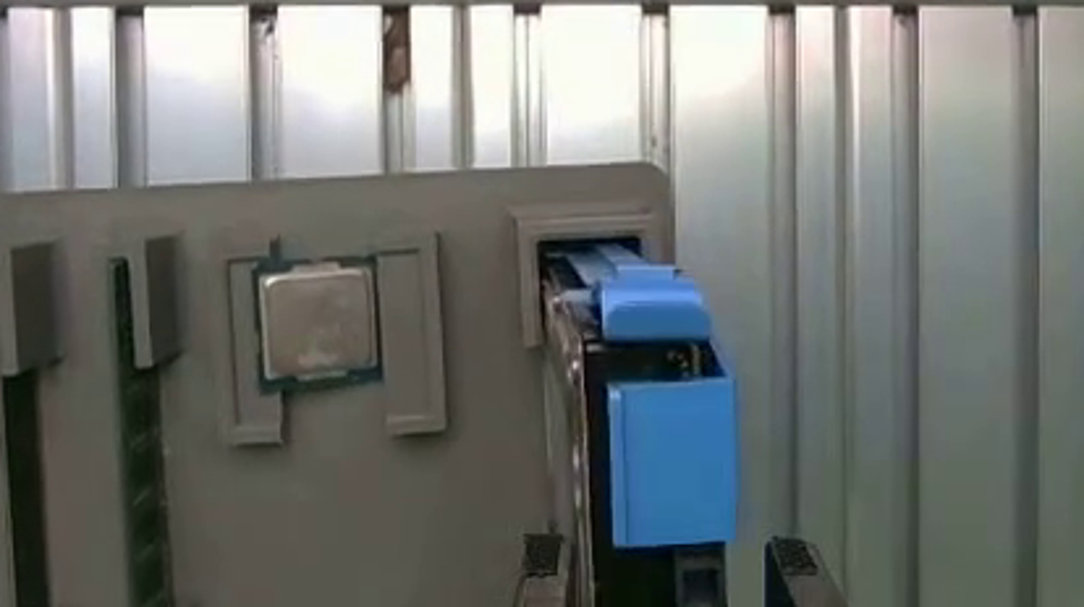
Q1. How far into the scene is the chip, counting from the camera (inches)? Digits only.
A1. 11.6

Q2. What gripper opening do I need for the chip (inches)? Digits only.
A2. 1.3

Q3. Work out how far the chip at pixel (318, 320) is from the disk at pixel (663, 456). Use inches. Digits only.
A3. 6.4

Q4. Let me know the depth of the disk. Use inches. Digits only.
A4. 6.4

